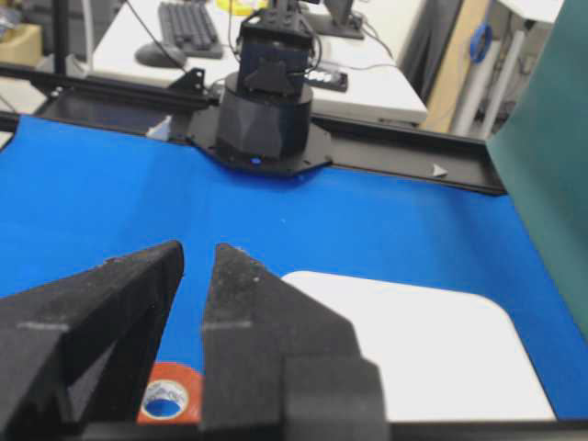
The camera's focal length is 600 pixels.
depth to the point at 221,96 ... 31.5 inches
depth to the point at 552,283 ... 22.7 inches
depth to the point at 202,117 ... 32.3 inches
